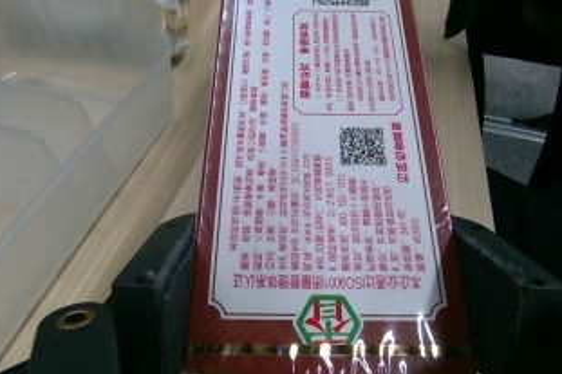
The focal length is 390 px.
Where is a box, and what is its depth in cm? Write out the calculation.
Pixel: (327, 291)
Edges: (204, 187), (445, 189)
Span in the image = sqrt((445 - 204)^2 + (189 - 187)^2) = 241 px
Real span: about 5.1 cm
Distance from the camera = focal length * real span / span in the image = 390 * 5.1 / 241 = 8.3 cm
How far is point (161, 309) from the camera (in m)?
0.063
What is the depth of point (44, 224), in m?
0.158
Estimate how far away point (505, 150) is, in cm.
114.4
